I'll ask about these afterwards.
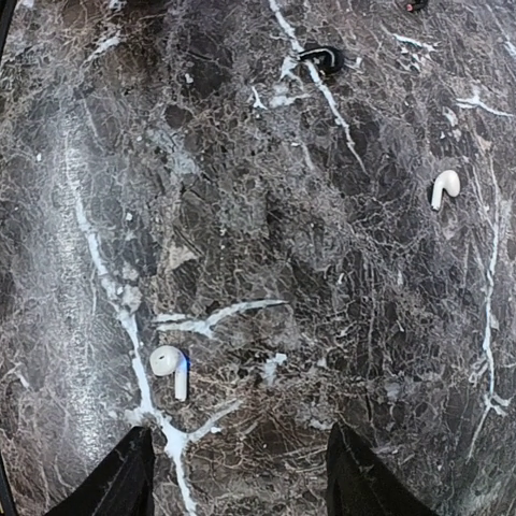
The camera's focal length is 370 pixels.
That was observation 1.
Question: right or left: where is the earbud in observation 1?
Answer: left

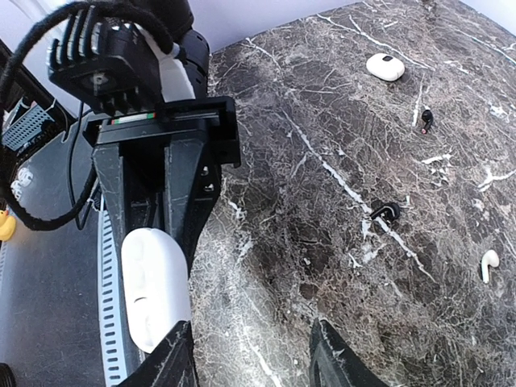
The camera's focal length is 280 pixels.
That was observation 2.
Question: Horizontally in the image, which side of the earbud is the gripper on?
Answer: left

